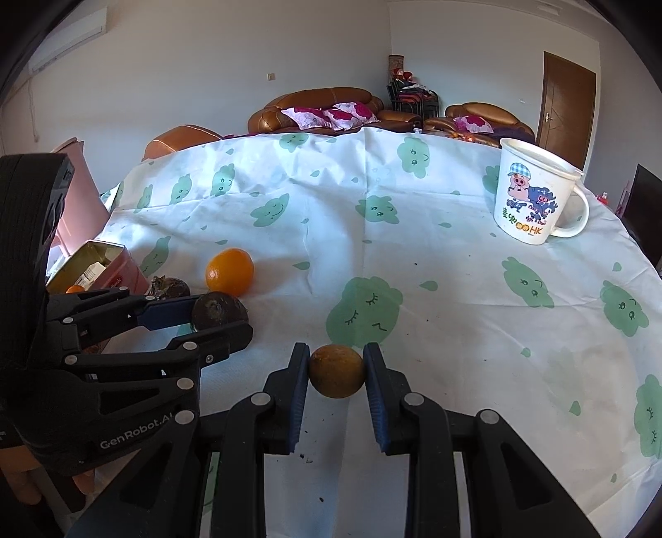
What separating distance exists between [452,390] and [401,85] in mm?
4346

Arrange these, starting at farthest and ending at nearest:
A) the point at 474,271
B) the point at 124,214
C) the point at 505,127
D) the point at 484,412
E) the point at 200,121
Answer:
the point at 505,127 → the point at 200,121 → the point at 124,214 → the point at 474,271 → the point at 484,412

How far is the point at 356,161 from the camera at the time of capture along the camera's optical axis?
0.307 meters

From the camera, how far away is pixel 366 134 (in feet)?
1.017

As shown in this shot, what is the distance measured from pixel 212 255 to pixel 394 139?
0.274 m

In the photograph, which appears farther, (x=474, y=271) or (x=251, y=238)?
(x=251, y=238)

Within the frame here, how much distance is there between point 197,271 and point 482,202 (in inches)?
13.21

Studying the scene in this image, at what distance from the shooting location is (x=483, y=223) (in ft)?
0.795

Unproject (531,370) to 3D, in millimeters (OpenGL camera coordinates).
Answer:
(128, -55, -122)

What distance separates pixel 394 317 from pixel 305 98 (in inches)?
119.23

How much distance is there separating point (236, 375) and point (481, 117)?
380.7 centimetres

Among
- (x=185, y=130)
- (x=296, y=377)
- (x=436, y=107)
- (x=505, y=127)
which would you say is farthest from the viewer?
(x=436, y=107)

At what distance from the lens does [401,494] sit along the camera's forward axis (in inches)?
3.37

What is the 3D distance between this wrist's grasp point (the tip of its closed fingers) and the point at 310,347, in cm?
2.6

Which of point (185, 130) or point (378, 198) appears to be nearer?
point (378, 198)

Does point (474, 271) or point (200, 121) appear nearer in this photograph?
point (474, 271)

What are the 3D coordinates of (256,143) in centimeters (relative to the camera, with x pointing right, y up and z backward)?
(-12.0, 21.9, -33.5)

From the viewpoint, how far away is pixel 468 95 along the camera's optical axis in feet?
8.721

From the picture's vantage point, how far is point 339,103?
2.467 metres

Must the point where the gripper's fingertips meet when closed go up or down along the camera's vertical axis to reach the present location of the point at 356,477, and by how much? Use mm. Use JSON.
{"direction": "down", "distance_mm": 54}

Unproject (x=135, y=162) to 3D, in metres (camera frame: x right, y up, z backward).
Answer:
(-1.784, 1.107, -1.553)

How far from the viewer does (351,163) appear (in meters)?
0.308

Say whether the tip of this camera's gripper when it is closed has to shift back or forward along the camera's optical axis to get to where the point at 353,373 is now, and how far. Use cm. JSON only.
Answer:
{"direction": "back", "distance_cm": 2.7}

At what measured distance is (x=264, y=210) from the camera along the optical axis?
0.284 meters

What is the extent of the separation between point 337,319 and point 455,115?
3945mm

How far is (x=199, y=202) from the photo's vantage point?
0.328 meters

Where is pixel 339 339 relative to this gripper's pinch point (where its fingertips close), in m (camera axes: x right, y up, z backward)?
(0.002, 0.004, -0.020)
